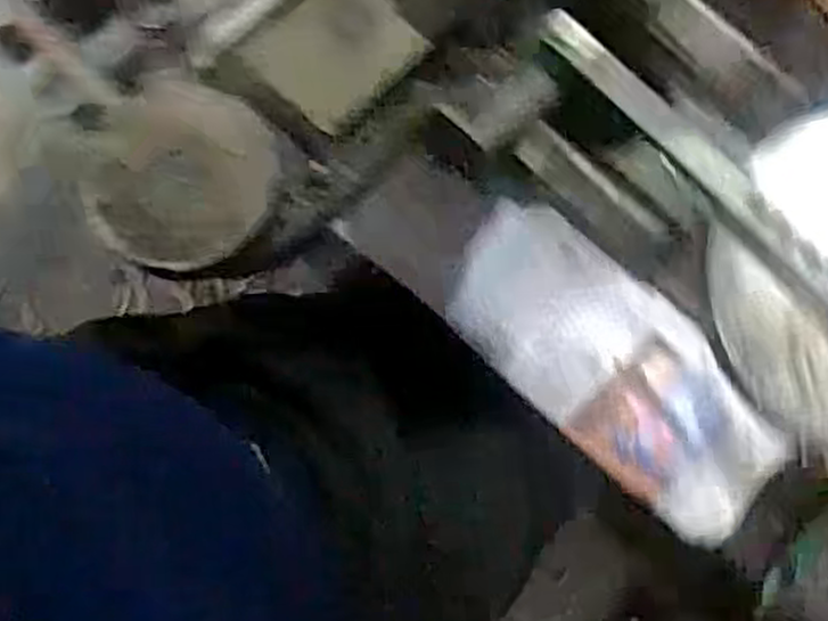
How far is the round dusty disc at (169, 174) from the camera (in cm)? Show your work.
Endpoints: (79, 175), (284, 175)
Actual size: about 10.7 cm
Size in the image = 284 - 79 = 205 px
Focal length: about 880 px
Depth = focal length * actual size / size in the image = 880 * 10.7 / 205 = 45.9 cm
